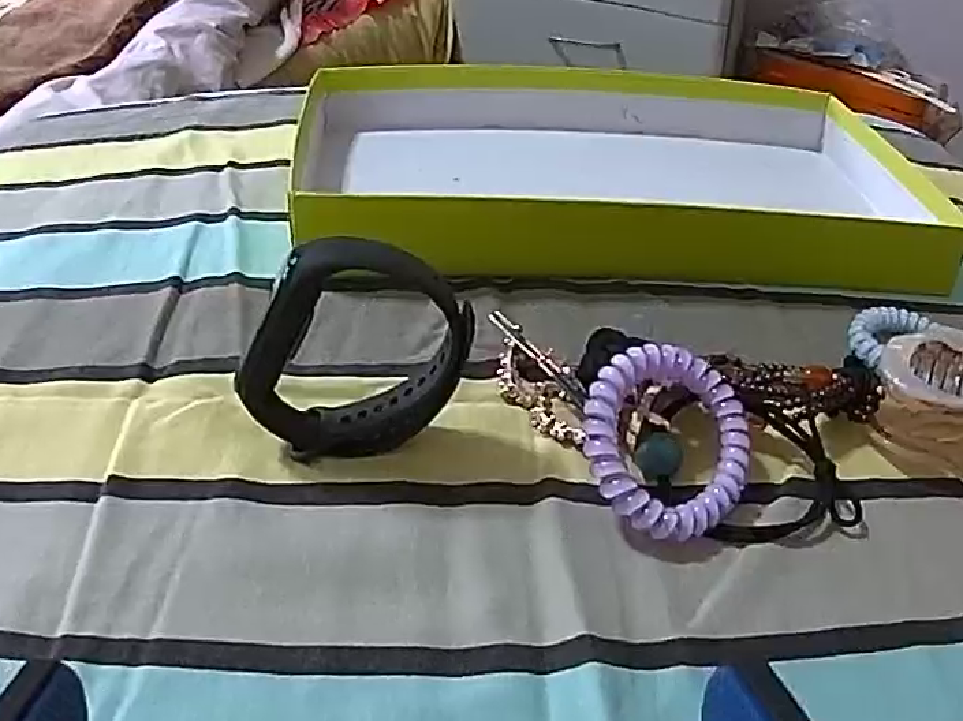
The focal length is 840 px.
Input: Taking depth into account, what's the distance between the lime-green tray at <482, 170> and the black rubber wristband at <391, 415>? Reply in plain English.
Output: A string stretched from the lime-green tray at <482, 170> to the black rubber wristband at <391, 415> would measure 184 millimetres.
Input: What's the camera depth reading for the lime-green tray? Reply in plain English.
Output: Measured from the camera, the lime-green tray is 367 millimetres away.
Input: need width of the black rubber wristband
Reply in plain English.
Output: The physical width of the black rubber wristband comes out to 54 millimetres.
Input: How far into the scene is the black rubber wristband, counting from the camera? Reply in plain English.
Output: The black rubber wristband has a depth from the camera of 229 millimetres.
